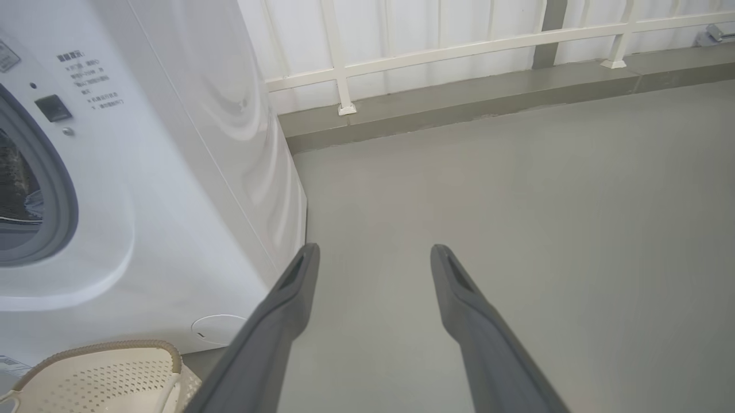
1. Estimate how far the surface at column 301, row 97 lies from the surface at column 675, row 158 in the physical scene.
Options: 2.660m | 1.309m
1.309m
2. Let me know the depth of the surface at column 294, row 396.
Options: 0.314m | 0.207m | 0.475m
0.475m
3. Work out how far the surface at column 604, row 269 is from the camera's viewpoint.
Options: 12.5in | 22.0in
22.0in
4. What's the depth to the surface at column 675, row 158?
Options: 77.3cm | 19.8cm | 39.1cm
77.3cm
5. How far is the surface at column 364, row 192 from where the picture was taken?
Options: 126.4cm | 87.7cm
87.7cm
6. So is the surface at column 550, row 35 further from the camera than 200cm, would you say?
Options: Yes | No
No
